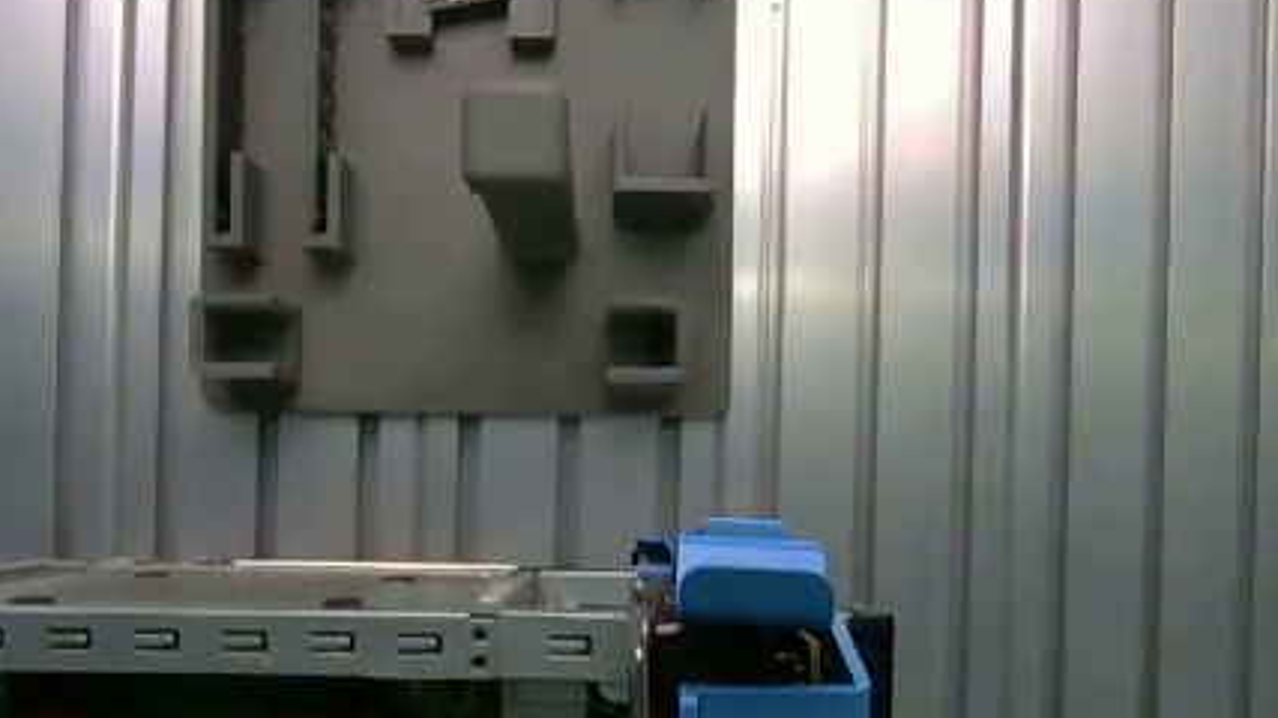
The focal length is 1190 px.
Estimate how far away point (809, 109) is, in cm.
48.0
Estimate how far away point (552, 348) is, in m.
0.469
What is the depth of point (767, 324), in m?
0.479
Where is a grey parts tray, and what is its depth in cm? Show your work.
Pixel: (378, 70)
Opposite edges: (208, 126), (731, 135)
Size in pixels = sqrt((731 - 208)^2 + (135 - 126)^2) = 523 px
Real size ≈ 20.0 cm
Depth = focal length * real size / size in pixels = 1190 * 20.0 / 523 = 45.5 cm
